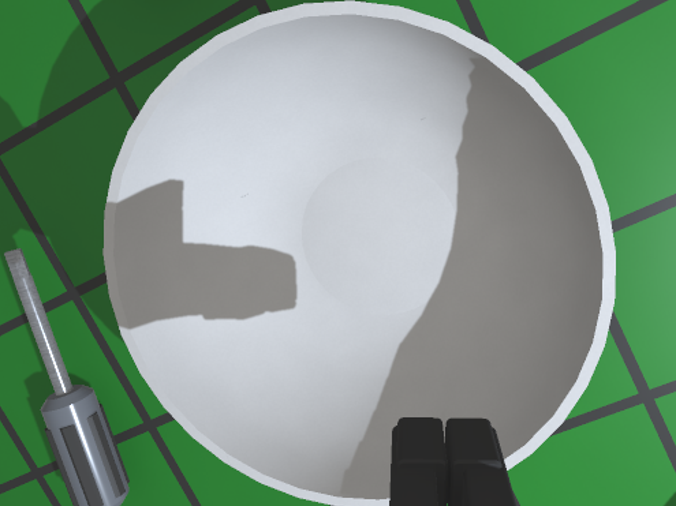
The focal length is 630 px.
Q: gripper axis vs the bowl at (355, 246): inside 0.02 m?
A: No.
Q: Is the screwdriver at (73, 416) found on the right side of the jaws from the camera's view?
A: No.
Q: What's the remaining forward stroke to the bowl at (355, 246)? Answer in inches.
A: 3
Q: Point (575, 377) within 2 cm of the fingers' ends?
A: No.
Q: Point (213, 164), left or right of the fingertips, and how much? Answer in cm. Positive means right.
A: -7
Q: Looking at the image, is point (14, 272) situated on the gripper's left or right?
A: left
